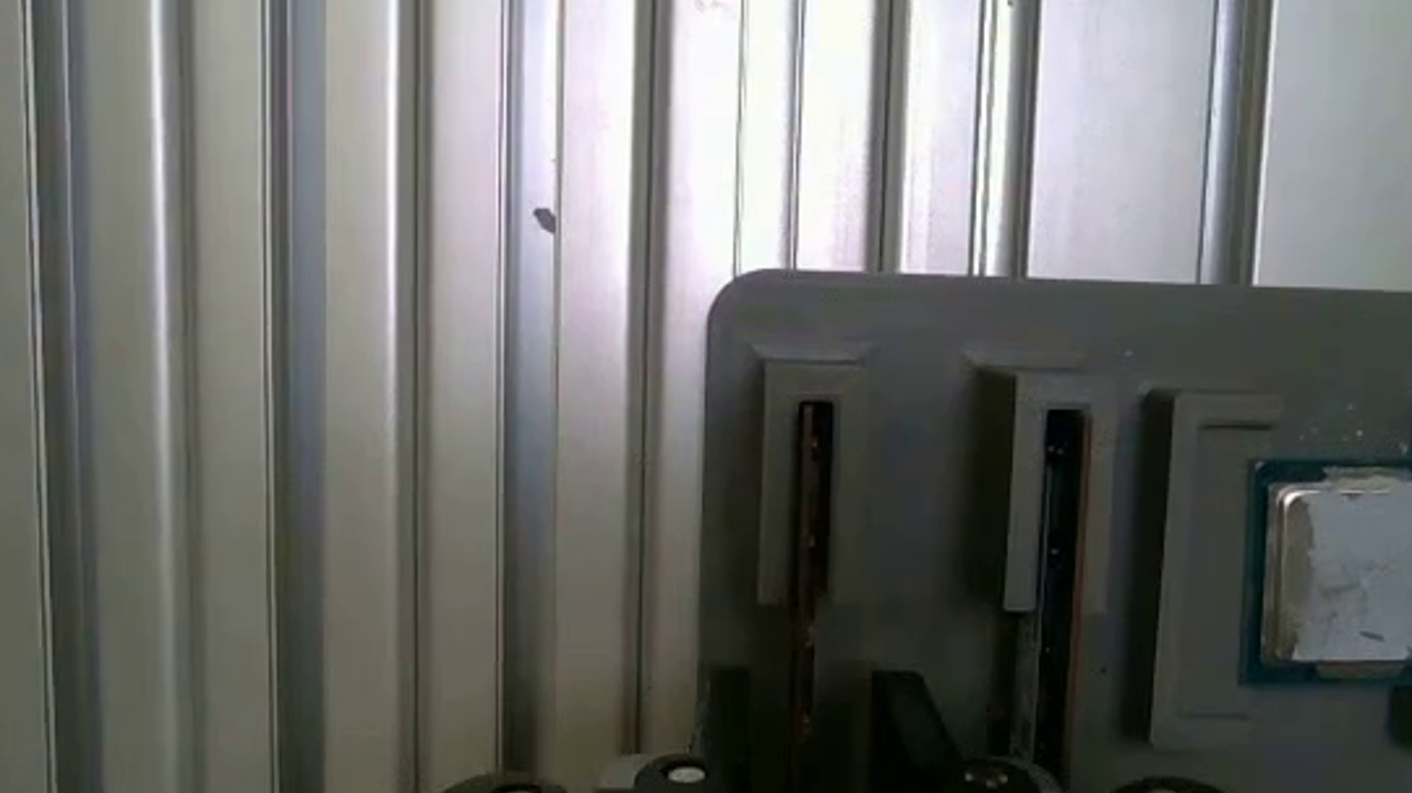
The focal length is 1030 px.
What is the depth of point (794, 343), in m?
0.167
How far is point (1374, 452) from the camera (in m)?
0.167
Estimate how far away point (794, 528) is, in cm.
15.1
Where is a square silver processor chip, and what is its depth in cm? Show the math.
Position in the image: (1366, 546)
Edge pixels: (1360, 676), (1369, 470)
Apparent size = √((1369 − 1360)² + (676 − 470)²) = 206 px
Real size ≈ 3.3 cm
Distance = focal length × real size / apparent size = 1030 × 3.3 / 206 = 16.5 cm
